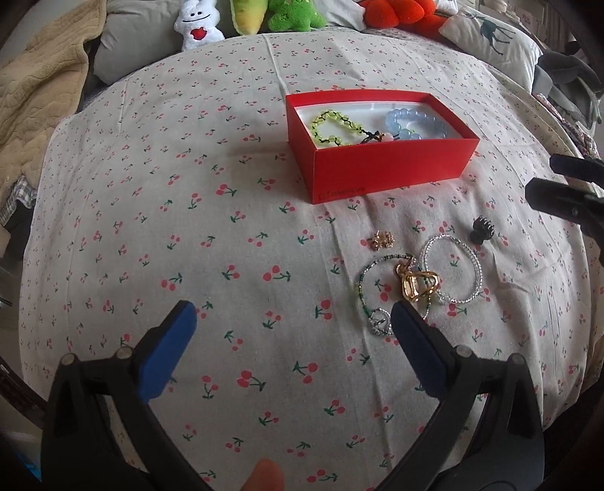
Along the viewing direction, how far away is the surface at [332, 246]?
Roughly 17.1 centimetres.
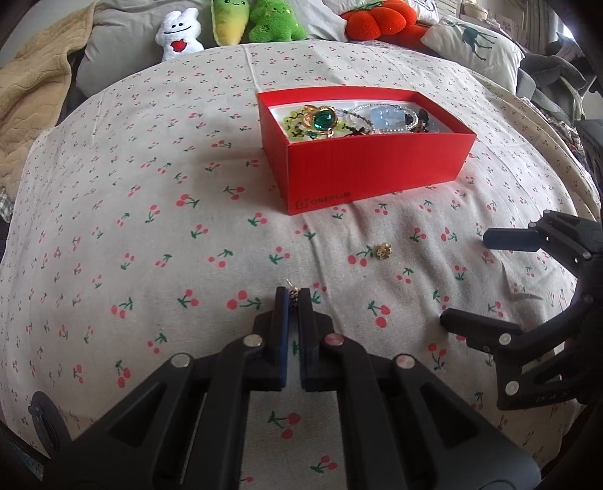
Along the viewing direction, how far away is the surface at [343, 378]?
Roughly 6.1 centimetres.
